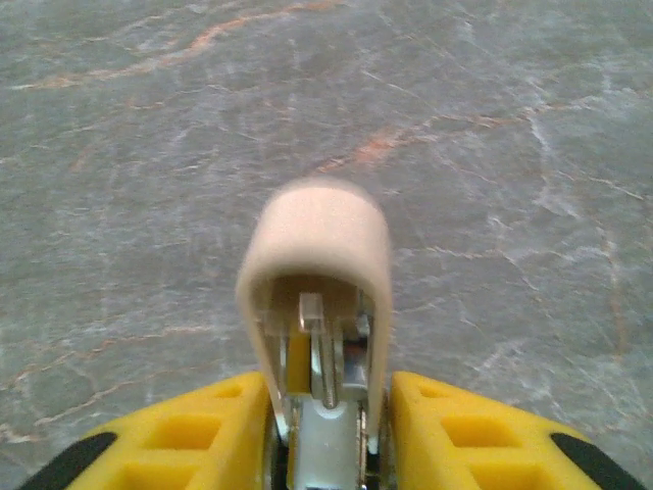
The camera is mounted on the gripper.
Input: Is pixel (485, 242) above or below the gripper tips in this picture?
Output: Above
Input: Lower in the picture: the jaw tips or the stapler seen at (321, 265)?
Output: The jaw tips
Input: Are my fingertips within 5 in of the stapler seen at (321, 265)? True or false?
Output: True
